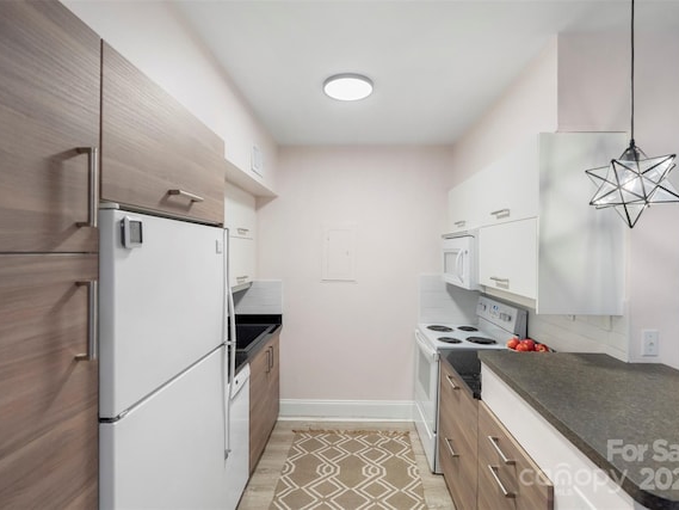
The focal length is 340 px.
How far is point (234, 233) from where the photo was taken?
2.61m

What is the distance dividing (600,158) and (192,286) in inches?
71.8

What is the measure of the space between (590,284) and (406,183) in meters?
1.98

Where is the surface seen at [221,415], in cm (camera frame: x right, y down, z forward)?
(-56, 76, 165)

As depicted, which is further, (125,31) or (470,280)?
(470,280)

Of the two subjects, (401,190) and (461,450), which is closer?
(461,450)

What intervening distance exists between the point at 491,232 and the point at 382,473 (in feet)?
5.94

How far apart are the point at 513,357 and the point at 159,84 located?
1828 millimetres

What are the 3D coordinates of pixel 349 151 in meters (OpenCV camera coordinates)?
(0.09, -0.98, 3.25)

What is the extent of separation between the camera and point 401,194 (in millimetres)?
3241

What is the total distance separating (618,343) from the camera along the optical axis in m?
1.54

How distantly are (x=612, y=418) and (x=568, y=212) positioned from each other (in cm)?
86

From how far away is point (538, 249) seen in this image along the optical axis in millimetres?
1498

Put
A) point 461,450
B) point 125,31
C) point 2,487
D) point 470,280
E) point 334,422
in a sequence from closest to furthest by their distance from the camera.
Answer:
point 2,487, point 125,31, point 461,450, point 470,280, point 334,422

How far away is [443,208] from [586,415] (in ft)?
7.91

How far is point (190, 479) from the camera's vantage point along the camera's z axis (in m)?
1.34

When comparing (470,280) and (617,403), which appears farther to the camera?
(470,280)

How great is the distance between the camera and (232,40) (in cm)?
165

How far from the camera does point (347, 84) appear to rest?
79.2 inches

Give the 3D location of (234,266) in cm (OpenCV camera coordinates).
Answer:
(-79, 9, 263)

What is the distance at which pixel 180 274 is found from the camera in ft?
4.11

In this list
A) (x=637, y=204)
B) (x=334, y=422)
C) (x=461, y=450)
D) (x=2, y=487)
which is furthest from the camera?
(x=334, y=422)

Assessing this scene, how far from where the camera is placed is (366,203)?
3254 mm
